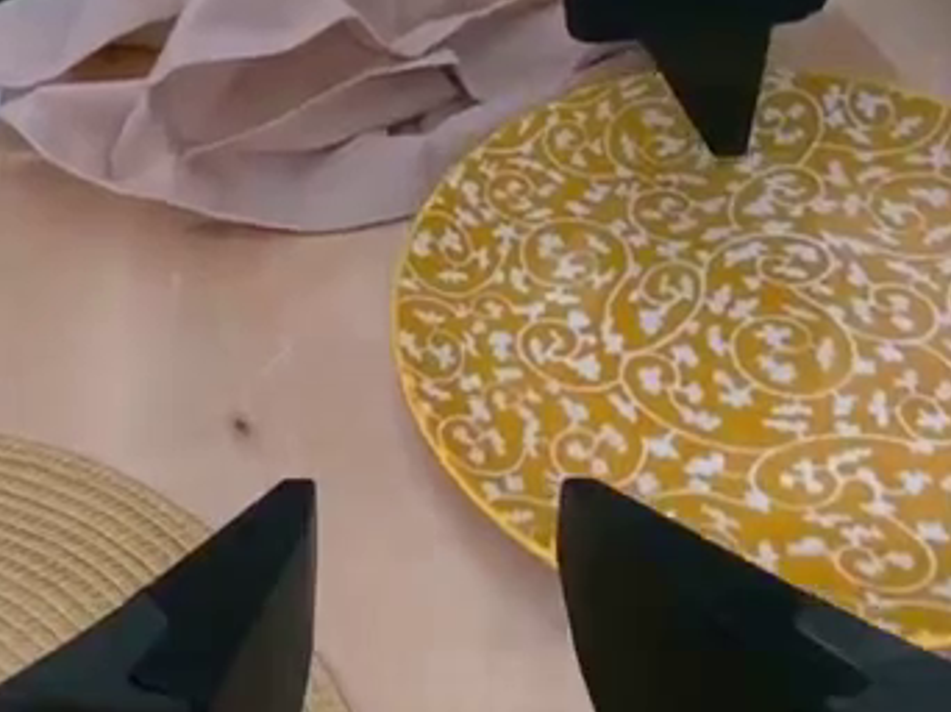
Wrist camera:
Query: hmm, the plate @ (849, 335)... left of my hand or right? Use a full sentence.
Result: Relative to my fingers, the plate @ (849, 335) is on my right.
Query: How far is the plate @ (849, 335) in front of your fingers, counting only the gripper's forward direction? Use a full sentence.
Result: The gripper's remaining advance to be level with the plate @ (849, 335) is 15.8 cm.
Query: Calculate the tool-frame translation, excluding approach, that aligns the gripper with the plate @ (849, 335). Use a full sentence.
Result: In the gripper frame, pointing the fingers straight at the plate @ (849, 335) calls for a shift of 13.9 cm to the right and 3.2 cm down.
